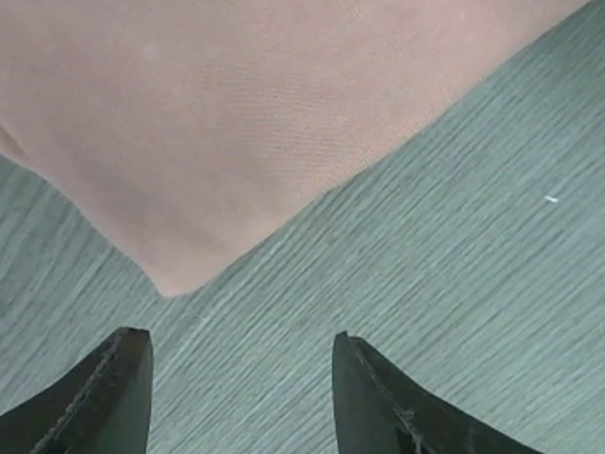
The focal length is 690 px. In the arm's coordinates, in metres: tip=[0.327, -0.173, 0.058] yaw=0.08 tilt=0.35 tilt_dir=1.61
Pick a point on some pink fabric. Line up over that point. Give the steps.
Pink fabric: at (193, 28)
Where the gripper would land: (239, 270)
Offset right in the picture ≈ -0.009 m
Offset up in the picture ≈ 0.061 m
Picture right, in the arm's axes = (cos(yaw), sin(yaw)) = (cos(0.08), sin(0.08)) = (0.997, 0.080)
Picture up, in the arm's axes = (-sin(yaw), cos(yaw)) = (-0.080, 0.997)
Move = offset right × picture right + offset up × picture up = -0.009 × (0.997, 0.080) + 0.061 × (-0.080, 0.997) = (-0.014, 0.060) m
Target = tip + move = (0.327, -0.173) + (-0.014, 0.060) = (0.313, -0.113) m
Distance to move = √((-0.014)² + 0.060²) = 0.062 m
Lined up to begin with (within 0.02 m)? 0.062 ≥ 0.02, so no
